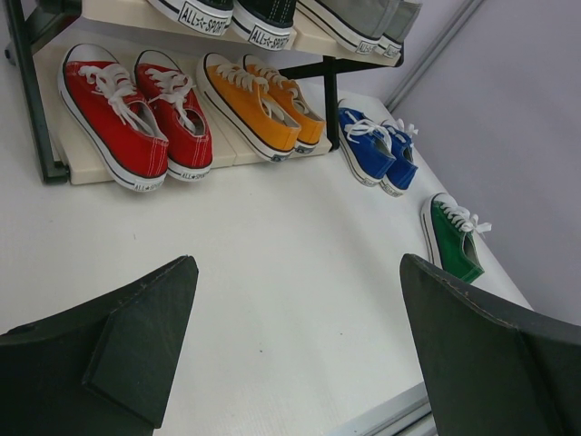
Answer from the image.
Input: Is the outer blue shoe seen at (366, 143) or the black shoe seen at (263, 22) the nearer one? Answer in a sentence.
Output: The black shoe is closest.
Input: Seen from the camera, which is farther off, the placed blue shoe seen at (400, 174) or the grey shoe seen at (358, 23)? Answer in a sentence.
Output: The placed blue shoe lies farther out.
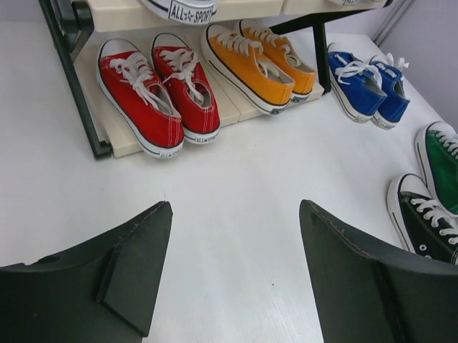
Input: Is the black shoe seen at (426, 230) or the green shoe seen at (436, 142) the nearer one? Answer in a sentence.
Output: The black shoe is closest.
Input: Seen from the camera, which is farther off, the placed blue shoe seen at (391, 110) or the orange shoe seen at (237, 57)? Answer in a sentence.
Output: The placed blue shoe lies farther out.
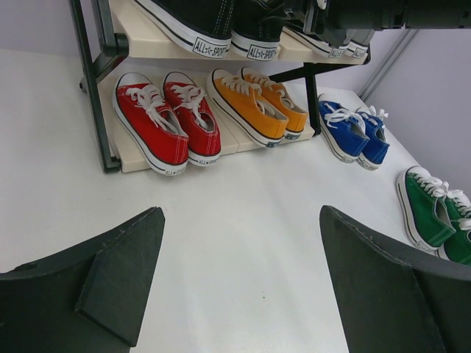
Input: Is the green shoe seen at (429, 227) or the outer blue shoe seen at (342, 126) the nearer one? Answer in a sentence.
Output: The green shoe is closest.
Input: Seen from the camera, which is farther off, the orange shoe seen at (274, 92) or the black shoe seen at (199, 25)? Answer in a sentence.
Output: The orange shoe lies farther out.
